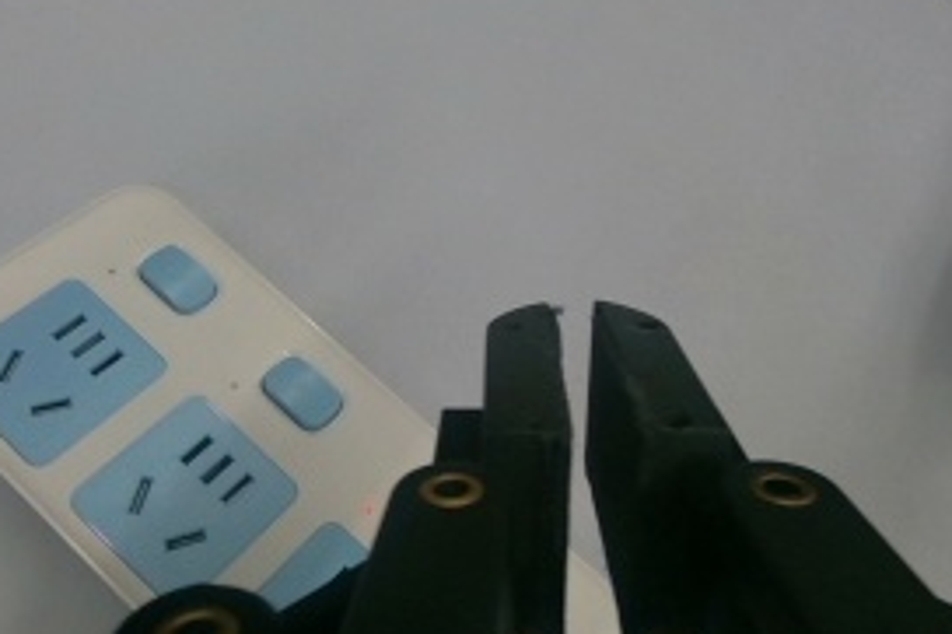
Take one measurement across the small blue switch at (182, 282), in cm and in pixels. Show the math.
Physical size: about 1.8 cm
Edges: (155, 255), (205, 305)
Apparent size = sqrt((205 - 155)^2 + (305 - 255)^2) = 71 px
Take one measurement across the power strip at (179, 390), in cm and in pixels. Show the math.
Physical size: about 7.0 cm
Edges: (56, 529), (272, 286)
Apparent size = sqrt((272 - 56)^2 + (529 - 286)^2) = 325 px
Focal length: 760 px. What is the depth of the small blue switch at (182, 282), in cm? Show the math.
Distance = focal length * physical size / apparent size = 760 * 1.8 / 71 = 19.3 cm
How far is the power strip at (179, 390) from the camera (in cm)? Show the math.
Distance = focal length * physical size / apparent size = 760 * 7.0 / 325 = 16.4 cm
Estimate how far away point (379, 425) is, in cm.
17.8
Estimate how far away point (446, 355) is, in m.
0.223
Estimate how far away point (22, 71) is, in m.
0.235
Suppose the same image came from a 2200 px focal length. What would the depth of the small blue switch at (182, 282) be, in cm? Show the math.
Distance = focal length * physical size / apparent size = 2200 * 1.8 / 71 = 55.8 cm
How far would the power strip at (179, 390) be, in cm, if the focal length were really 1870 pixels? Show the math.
Distance = focal length * physical size / apparent size = 1870 * 7.0 / 325 = 40.3 cm
